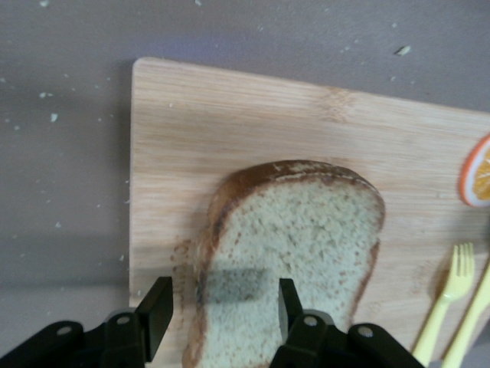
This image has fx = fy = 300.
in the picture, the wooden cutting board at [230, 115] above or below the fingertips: Above.
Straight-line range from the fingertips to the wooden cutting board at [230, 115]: 9.6 cm.
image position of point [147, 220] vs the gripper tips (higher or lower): Higher.
